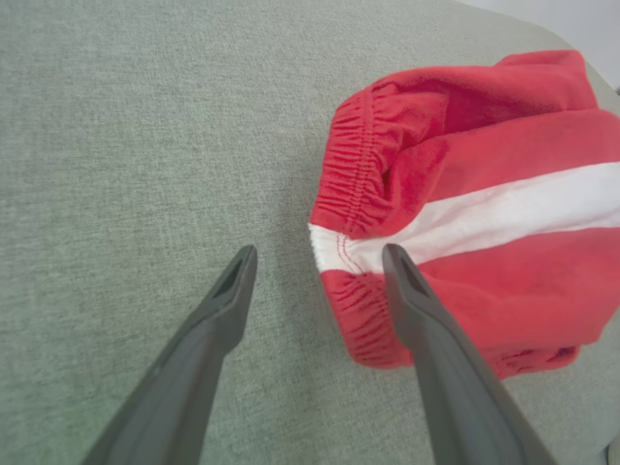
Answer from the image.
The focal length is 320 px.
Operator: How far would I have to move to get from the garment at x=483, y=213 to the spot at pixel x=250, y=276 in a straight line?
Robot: roughly 99 mm
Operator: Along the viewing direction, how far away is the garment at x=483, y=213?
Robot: roughly 128 mm
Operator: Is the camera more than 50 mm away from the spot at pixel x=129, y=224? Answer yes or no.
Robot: yes
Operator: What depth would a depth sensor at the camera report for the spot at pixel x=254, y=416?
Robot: roughly 111 mm
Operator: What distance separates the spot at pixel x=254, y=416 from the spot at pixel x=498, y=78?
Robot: roughly 164 mm
